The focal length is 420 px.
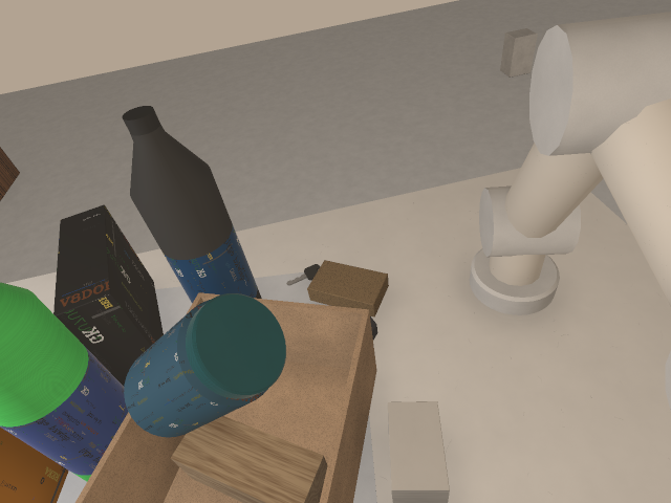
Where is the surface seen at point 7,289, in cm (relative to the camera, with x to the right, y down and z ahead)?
(-25.9, 3.0, 33.2)

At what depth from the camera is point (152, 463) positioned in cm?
41.7

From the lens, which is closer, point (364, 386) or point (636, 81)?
point (636, 81)

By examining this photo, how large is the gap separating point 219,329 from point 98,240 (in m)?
0.298

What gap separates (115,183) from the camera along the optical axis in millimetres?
2612

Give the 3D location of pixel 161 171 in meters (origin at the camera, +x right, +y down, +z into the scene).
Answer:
(-0.172, -0.079, 0.416)

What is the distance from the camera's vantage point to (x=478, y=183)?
29.94 inches

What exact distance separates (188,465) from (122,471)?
58 millimetres

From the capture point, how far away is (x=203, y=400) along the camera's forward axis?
1.018 ft

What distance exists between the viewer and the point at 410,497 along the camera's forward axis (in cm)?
37.6

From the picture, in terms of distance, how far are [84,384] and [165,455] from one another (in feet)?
0.387

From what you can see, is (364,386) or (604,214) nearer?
(364,386)

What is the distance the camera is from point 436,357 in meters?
0.521

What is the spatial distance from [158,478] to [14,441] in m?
0.143

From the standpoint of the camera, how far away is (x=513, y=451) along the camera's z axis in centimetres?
43.2

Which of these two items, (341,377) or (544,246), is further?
(341,377)

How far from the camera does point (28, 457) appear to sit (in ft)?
1.400
